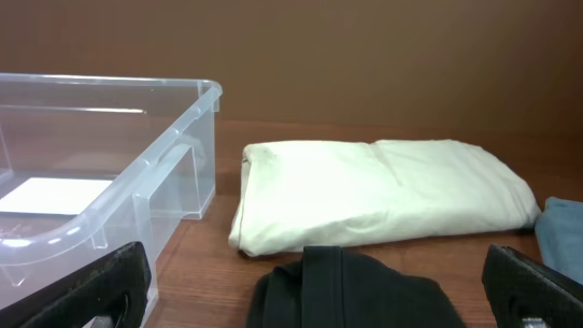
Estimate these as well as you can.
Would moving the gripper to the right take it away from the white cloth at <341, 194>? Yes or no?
no
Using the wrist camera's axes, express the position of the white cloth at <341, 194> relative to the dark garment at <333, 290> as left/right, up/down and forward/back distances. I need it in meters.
right 0.011 metres; up 0.048 metres; forward 0.122 metres
